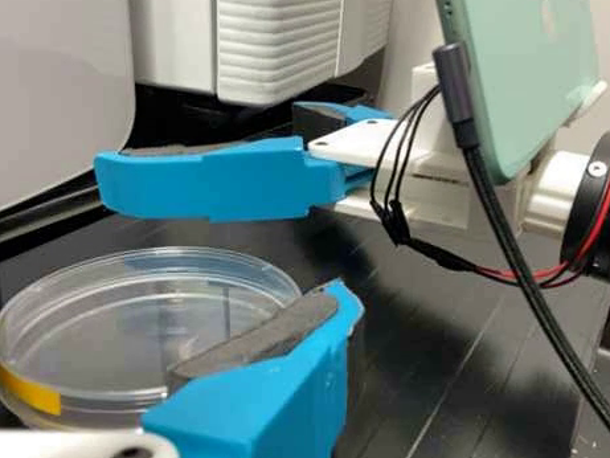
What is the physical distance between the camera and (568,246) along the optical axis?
0.733ft

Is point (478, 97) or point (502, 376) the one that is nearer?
point (478, 97)

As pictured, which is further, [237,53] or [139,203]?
[237,53]

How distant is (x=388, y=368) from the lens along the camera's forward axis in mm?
232

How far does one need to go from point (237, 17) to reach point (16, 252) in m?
0.191

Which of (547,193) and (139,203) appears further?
(139,203)

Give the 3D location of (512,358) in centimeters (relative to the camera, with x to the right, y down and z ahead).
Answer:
(8.7, 5.4, 24.5)

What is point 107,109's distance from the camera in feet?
1.218

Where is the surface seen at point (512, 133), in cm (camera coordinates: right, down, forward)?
(6.3, -2.9, 17.8)

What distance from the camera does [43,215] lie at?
0.344m

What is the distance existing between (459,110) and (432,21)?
0.572m

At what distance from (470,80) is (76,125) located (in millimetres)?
263

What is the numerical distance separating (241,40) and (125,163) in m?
0.156

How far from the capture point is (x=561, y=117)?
0.217 metres

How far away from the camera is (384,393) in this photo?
0.219 metres

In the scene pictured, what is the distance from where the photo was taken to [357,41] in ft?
1.755

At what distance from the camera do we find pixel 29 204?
0.338 m
